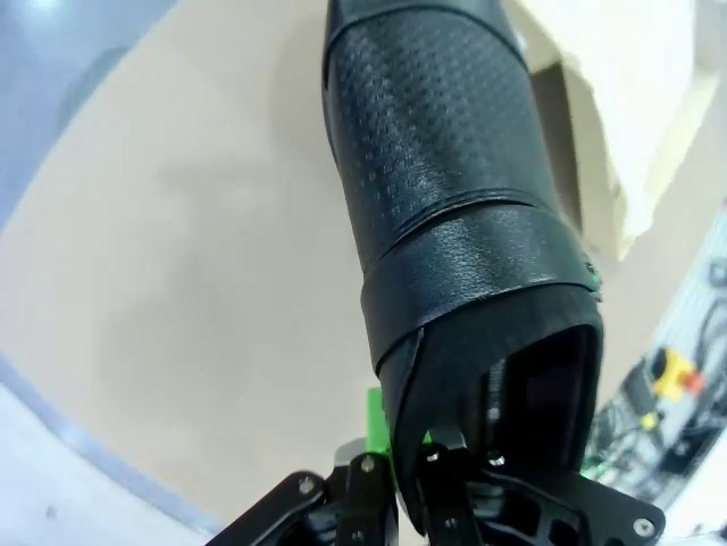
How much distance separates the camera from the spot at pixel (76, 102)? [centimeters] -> About 23.3 centimeters from the camera.
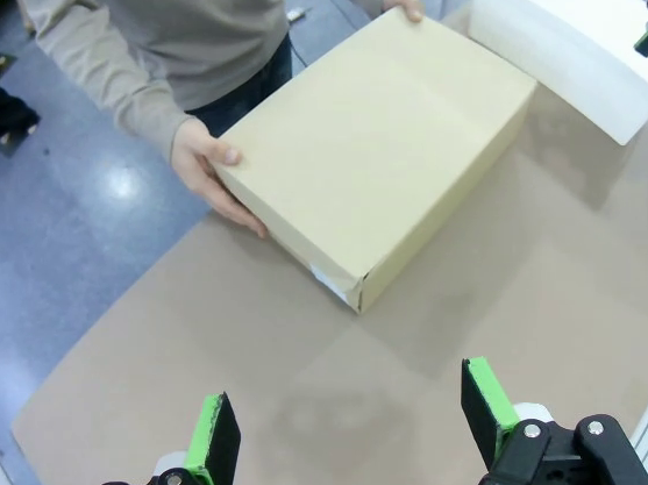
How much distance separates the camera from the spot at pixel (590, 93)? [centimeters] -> About 53.7 centimeters from the camera.
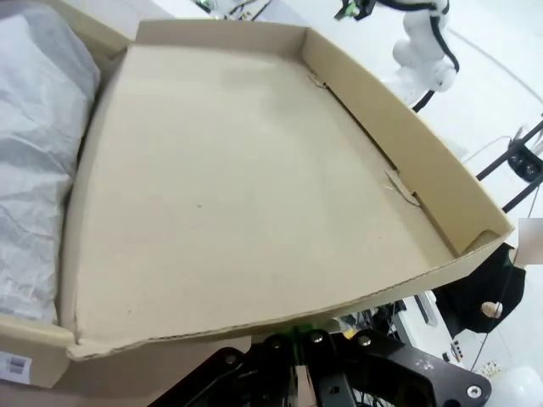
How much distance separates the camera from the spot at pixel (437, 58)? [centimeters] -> About 70.8 centimeters from the camera.
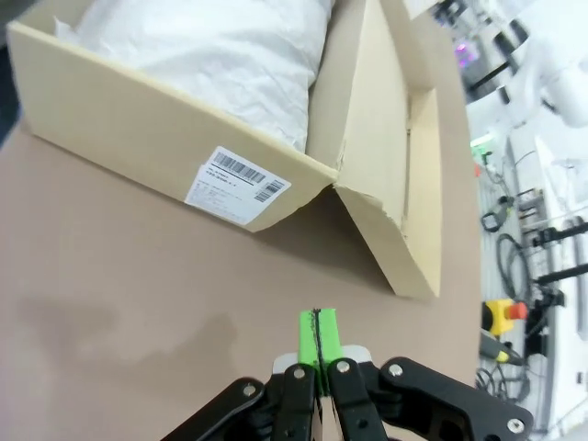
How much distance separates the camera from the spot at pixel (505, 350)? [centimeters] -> About 59.4 centimeters from the camera.
